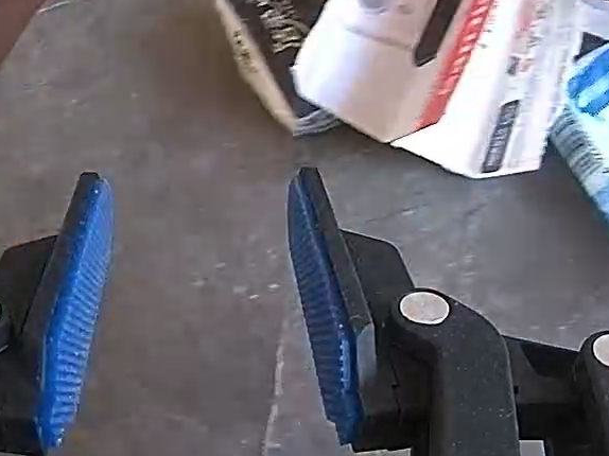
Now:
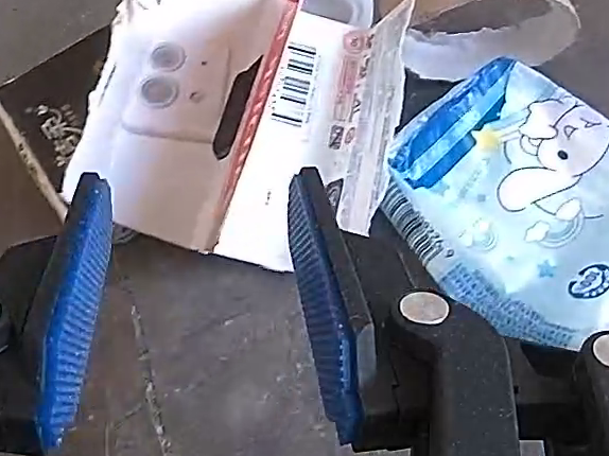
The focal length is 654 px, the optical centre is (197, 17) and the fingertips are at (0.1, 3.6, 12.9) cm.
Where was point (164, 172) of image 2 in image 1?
[370, 70]
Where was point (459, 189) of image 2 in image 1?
out of view
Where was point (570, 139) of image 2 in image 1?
out of view
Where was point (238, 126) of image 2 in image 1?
[442, 38]
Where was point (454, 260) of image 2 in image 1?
out of view
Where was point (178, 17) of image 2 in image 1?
out of view
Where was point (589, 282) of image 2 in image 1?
out of view
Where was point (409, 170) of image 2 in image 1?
[576, 98]
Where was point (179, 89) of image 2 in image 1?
[391, 0]
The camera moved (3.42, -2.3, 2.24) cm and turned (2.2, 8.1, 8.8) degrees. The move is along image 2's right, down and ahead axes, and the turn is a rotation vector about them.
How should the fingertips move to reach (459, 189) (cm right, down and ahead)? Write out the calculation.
In image 1: out of view, so can't triangulate
Depth ≈ 14.8 cm
Right of the camera ≈ 6.5 cm
Down from the camera ≈ 4.2 cm
From the fingertips = (right, down, depth) - fingertips = (6.5, 4.2, 14.8) - (0.1, 3.6, 12.9) = (6.4, 0.6, 1.9) cm
Between the fingers? no
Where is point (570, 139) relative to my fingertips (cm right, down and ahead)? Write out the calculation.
In image 1: out of view, so can't triangulate
Depth ≈ 14.5 cm
Right of the camera ≈ 9.5 cm
Down from the camera ≈ 3.1 cm
From the fingertips = (right, down, depth) - fingertips = (9.5, 3.1, 14.5) - (0.1, 3.6, 12.9) = (9.4, -0.5, 1.6) cm
Between the fingers? no
